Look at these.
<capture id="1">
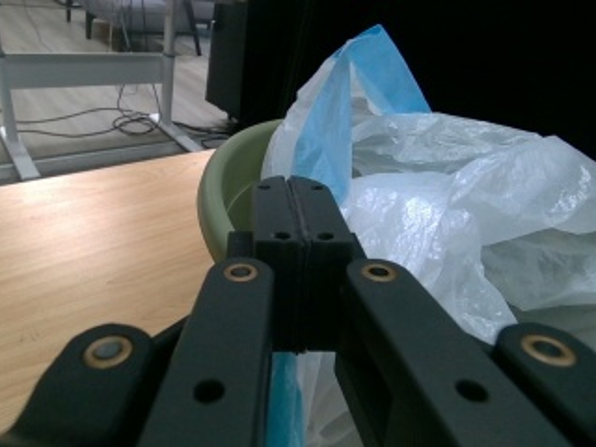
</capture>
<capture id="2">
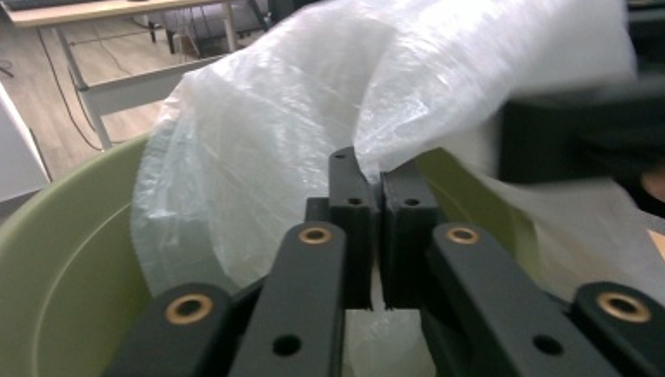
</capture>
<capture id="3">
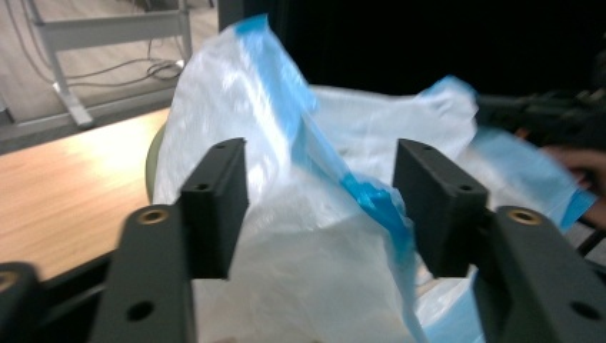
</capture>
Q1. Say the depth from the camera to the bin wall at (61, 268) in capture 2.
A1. Roughly 0.17 m

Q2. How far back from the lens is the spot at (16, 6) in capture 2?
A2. Roughly 1.30 m

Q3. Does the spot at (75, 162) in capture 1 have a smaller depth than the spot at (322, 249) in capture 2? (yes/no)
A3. No

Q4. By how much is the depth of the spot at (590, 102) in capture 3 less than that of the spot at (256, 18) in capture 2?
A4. 3.15 m

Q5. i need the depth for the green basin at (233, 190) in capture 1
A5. Roughly 0.19 m

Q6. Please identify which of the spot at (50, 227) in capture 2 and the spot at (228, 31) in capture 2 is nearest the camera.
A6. The spot at (50, 227) in capture 2

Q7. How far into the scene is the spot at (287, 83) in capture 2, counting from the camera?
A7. Roughly 0.16 m

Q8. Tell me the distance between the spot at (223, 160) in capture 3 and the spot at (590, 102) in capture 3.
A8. Roughly 0.31 m

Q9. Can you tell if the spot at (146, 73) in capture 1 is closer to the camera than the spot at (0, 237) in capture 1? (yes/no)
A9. No

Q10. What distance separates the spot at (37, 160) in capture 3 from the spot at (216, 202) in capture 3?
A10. Roughly 0.53 m

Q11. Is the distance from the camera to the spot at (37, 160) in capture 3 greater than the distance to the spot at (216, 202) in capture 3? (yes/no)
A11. Yes

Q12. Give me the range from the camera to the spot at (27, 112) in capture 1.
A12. Roughly 1.93 m

